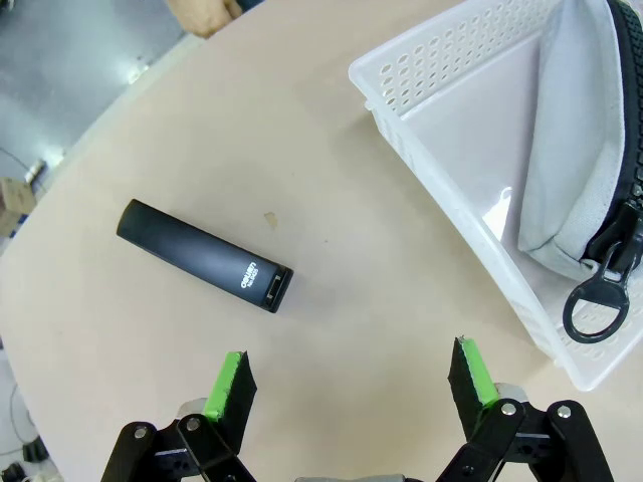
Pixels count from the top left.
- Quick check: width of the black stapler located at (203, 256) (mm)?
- 28 millimetres
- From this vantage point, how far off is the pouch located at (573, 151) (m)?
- Maybe 0.190 metres.
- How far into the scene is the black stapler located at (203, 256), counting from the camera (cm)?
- I'd estimate 21.9 centimetres.
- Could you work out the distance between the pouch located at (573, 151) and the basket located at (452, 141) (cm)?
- I'd say 9.0 centimetres.
